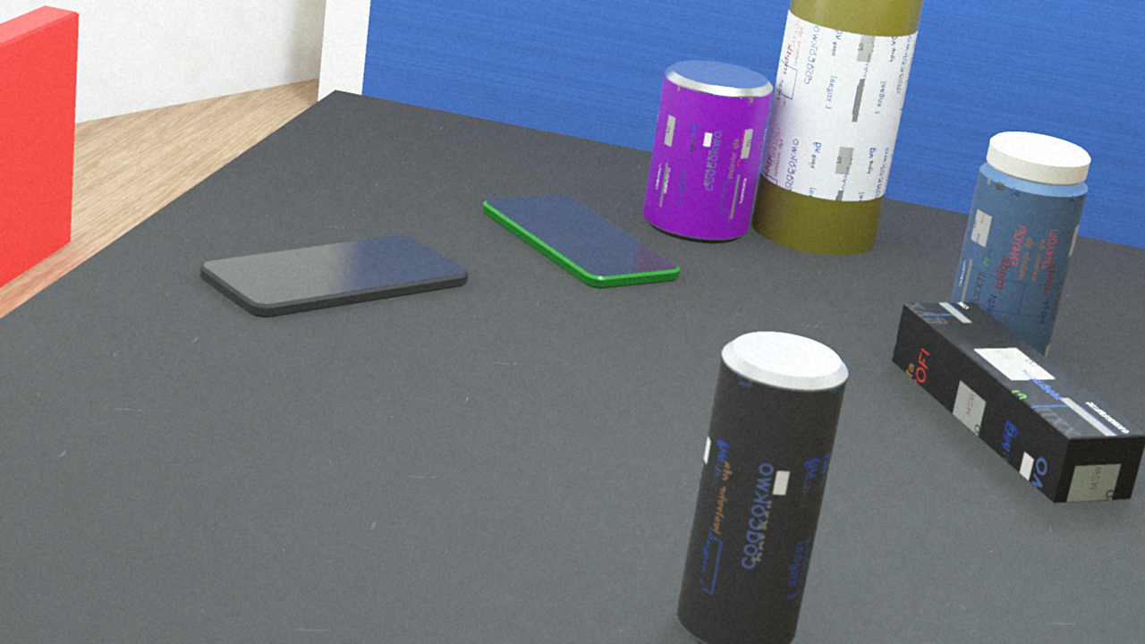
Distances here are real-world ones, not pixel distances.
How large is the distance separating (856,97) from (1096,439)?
0.37m

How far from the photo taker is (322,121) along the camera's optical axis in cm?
148.8

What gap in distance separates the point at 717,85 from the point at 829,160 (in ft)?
0.31

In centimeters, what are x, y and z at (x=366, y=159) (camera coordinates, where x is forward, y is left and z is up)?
(141.6, 14.8, 11.7)

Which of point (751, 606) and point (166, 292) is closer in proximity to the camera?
point (751, 606)

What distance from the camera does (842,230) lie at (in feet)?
4.43

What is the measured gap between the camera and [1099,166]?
61.39 inches

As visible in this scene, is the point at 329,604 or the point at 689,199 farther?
the point at 689,199

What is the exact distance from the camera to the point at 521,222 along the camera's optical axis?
51.60 inches

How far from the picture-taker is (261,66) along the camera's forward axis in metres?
3.97

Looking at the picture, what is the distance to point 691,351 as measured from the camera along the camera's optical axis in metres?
1.16

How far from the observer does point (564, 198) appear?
136.9 cm

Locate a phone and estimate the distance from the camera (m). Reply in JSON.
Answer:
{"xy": [332, 275], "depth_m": 1.177}

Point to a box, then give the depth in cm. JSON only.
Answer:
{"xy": [1019, 402], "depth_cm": 106.4}

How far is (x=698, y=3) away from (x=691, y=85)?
29.9 cm

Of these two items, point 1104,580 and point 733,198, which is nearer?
point 1104,580

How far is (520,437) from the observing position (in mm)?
1025

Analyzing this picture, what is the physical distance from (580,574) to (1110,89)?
0.82 metres

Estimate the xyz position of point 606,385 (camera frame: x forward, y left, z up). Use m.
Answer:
(1.102, -0.019, -0.035)
